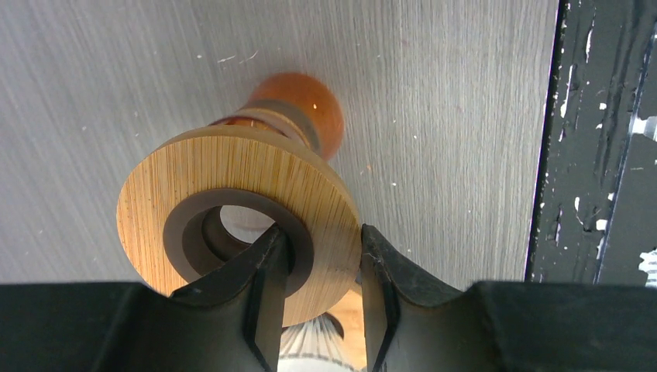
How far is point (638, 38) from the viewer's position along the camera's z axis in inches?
9.70

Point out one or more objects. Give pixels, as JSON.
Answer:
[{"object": "round bamboo dripper collar", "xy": [241, 225]}]

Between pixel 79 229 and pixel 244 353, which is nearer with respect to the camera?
pixel 244 353

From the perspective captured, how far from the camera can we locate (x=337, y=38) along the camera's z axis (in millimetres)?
275

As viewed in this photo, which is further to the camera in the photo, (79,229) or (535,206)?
(79,229)

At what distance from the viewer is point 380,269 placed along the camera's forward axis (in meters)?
0.090

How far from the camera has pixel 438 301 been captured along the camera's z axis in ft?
0.223

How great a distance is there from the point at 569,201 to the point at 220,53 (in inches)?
13.51

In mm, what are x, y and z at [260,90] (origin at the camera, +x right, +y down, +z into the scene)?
(-57, -82, 282)

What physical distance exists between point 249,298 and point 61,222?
439 millimetres

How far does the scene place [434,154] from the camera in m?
0.305

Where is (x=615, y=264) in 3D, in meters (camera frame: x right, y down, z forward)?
(0.281, 0.075, 0.324)

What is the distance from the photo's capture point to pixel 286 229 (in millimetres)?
128

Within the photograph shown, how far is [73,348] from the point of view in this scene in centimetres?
3.0

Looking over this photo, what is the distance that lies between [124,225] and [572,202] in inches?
13.92

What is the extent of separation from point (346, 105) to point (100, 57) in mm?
232

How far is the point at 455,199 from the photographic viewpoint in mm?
321

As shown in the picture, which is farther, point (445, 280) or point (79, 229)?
point (79, 229)
